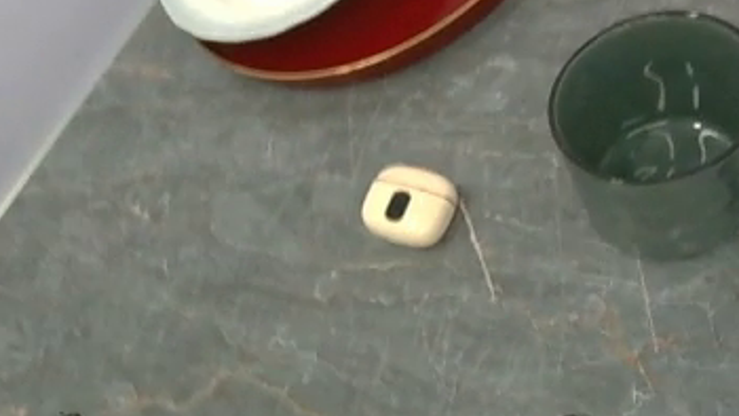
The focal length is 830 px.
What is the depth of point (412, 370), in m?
0.456
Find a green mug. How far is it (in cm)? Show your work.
Position in the image: (657, 106)
Opposite edges: (634, 17), (730, 238)
Apparent span = √((730 - 634)² + (238 - 17)²) = 241 px
Real span ≈ 11.3 cm
Distance from the camera = focal length × real span / apparent span = 830 × 11.3 / 241 = 38.9 cm
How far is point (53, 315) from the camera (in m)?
0.592
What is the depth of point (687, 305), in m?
0.405
